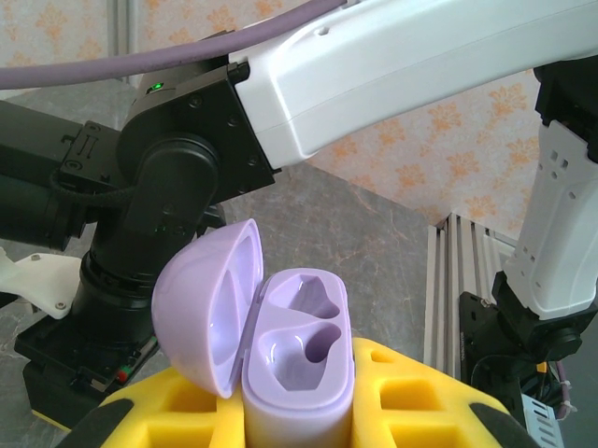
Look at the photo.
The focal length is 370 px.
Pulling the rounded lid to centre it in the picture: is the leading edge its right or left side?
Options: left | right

right

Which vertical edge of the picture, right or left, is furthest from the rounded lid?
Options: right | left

right

